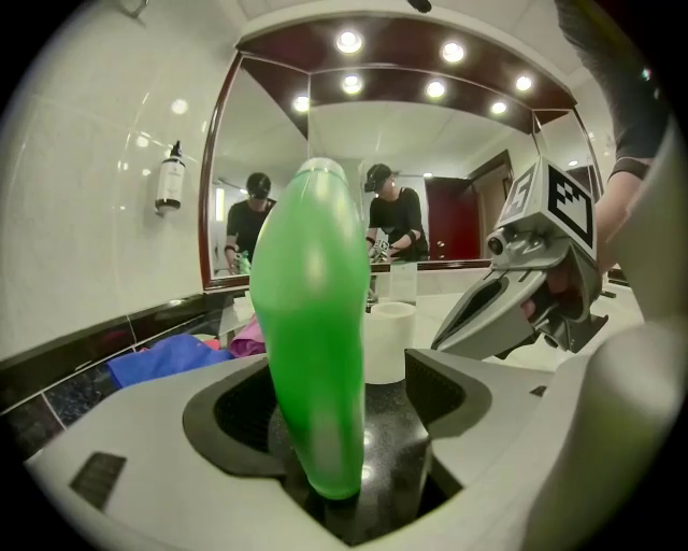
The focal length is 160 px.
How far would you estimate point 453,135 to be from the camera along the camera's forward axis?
1312 millimetres

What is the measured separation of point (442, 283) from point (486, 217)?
86.16 inches

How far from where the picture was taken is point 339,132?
1408mm

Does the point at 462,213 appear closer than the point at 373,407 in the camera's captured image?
No

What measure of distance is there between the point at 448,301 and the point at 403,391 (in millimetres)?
422

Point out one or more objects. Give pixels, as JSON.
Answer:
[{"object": "green toilet cleaner bottle", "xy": [313, 323]}]

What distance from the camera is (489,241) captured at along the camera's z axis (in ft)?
0.427

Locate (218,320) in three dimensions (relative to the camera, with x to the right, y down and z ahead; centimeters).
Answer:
(-36.3, 15.2, 39.2)

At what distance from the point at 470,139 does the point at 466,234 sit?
3.979 feet

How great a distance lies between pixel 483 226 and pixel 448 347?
2.632 m

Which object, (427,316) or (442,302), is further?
(442,302)

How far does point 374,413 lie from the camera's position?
0.150 meters

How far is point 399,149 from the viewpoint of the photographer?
5.491ft

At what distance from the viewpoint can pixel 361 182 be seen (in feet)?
6.618

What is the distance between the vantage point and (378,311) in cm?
21.6

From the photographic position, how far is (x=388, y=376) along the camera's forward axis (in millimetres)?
197

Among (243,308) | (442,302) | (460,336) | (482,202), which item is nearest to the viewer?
(460,336)

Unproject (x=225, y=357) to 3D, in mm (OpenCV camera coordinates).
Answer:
(-188, 143, 204)
